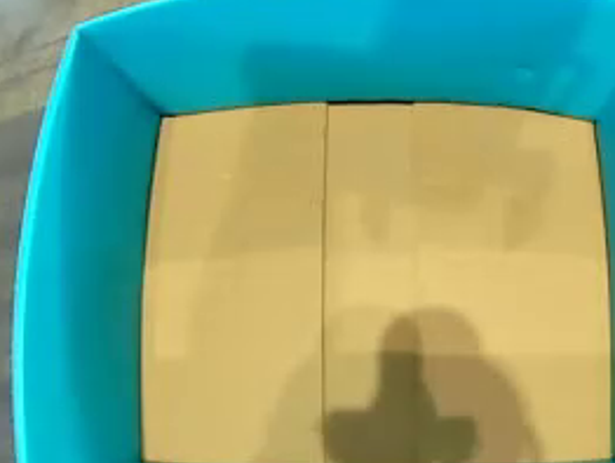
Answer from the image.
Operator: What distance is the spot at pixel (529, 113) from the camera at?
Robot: ~36.0 cm
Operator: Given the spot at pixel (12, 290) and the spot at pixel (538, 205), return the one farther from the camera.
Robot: the spot at pixel (12, 290)
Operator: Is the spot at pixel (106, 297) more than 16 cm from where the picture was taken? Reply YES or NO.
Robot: YES
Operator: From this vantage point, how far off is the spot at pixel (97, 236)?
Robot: ~32.1 cm
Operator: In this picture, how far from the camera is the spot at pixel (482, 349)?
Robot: ~31.8 cm
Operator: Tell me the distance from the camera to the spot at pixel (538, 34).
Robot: ~28.0 cm
